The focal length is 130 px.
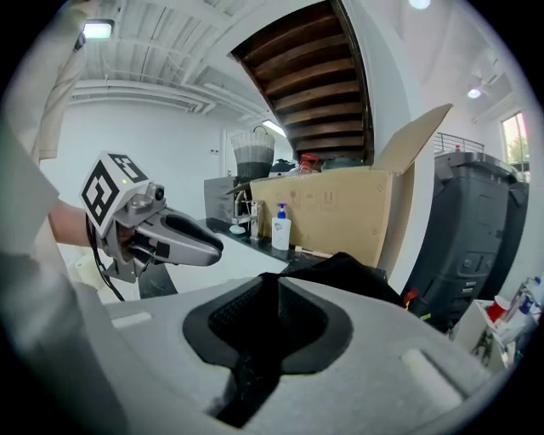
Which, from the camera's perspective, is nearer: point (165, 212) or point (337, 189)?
point (165, 212)

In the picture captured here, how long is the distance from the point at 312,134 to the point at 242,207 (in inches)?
67.41

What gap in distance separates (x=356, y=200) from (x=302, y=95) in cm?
182.1

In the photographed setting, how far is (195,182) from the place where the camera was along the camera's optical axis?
7.160 ft

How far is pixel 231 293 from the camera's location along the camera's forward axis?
7.4 cm

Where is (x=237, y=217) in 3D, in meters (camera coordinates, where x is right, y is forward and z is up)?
(-0.124, 0.465, -0.016)

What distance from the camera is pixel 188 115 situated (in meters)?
1.78

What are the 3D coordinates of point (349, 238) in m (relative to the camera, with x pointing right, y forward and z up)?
(0.239, 0.353, -0.075)

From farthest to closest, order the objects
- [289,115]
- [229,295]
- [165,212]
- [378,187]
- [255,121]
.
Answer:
[255,121] > [289,115] > [378,187] > [165,212] > [229,295]

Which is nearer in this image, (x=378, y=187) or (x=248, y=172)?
(x=378, y=187)

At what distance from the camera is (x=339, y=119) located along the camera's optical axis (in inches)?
56.94

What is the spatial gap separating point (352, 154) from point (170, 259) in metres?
2.51

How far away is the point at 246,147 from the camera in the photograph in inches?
40.65

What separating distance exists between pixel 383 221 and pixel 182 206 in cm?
262.0

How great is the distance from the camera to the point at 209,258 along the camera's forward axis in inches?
5.24

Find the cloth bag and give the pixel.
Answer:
(358, 272)

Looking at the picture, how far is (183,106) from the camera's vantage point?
1.58 metres

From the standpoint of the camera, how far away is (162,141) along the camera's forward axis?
62.61 inches
